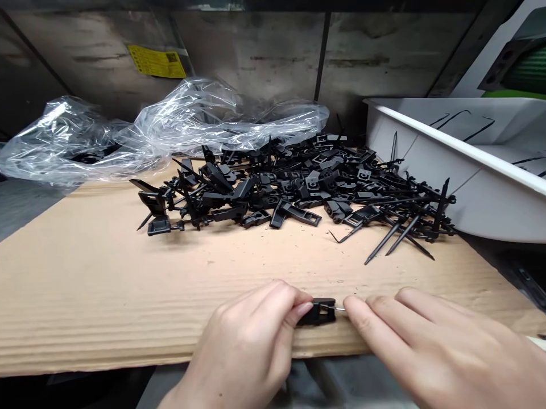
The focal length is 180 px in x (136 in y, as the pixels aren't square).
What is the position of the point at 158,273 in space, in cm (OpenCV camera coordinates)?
(-11.6, 9.3, 19.1)

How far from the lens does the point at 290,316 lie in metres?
0.13

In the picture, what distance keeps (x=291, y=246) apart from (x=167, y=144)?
0.25 m

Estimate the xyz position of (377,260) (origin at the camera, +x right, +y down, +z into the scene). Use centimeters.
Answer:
(11.3, 8.0, 18.9)

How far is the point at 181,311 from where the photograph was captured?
16.4 cm

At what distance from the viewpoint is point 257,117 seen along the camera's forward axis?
415mm

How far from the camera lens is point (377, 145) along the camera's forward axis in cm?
37.7

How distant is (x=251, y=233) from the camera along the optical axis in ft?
0.75

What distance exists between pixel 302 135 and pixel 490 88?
366mm

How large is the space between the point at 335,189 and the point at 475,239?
0.18 meters

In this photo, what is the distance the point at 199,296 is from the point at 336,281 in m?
0.13

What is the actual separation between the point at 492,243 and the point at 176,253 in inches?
14.71

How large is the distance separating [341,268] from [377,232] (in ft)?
0.27

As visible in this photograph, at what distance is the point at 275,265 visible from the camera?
192 millimetres

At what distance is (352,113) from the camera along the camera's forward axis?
491 mm

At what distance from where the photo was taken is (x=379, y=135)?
1.188 ft

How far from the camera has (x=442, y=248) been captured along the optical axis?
0.20 meters

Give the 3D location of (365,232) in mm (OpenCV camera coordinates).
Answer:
(117, 46, 220)
